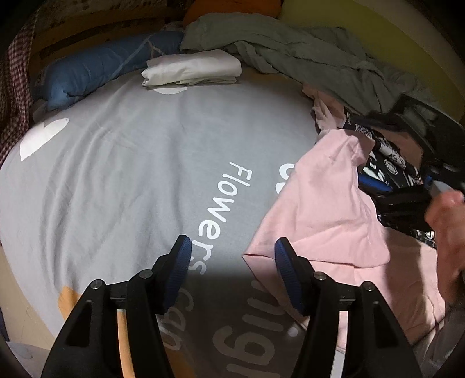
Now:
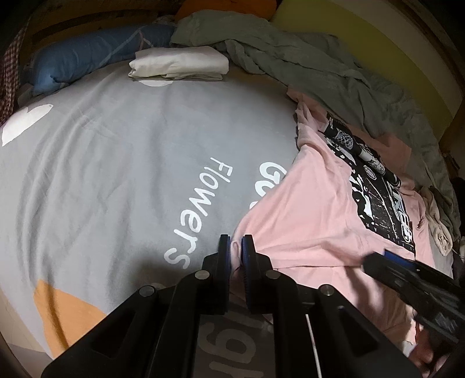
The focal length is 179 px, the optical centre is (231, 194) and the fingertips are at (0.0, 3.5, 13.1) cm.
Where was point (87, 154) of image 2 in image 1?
[108, 165]
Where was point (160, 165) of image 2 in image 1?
[180, 173]
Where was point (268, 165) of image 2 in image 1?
[288, 166]
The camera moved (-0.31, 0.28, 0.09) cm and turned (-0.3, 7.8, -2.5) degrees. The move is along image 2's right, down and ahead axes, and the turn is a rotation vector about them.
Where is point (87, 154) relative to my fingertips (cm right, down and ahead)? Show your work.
Same point in image 1: (108, 165)
Lens distortion: too large to triangulate
Depth ≈ 11.8 cm
Right of the camera ≈ -12.9 cm
Down from the camera ≈ -3.5 cm
From the fingertips = (right, down, depth) − fingertips = (-12.9, -3.5, 11.8) − (0.0, 3.5, 13.1) = (-12.9, -7.0, -1.3) cm
Would the fingertips close on that exact spot? no
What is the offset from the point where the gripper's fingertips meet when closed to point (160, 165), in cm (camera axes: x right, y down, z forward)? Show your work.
Same point in image 1: (180, 173)
Lens distortion: small
With the camera's turn undone = (180, 173) rotated by (0.3, -7.8, 2.5) degrees = (153, 168)
Parallax in x = 153 − 160 = -7 px, too small to triangulate
Depth ≈ 13.6 cm
Right of the camera ≈ -5.8 cm
Down from the camera ≈ -2.3 cm
From the fingertips = (right, down, depth) − fingertips = (-5.8, -2.3, 13.6) − (0.0, 3.5, 13.1) = (-5.8, -5.8, 0.5) cm
Would the fingertips close on that exact spot? no
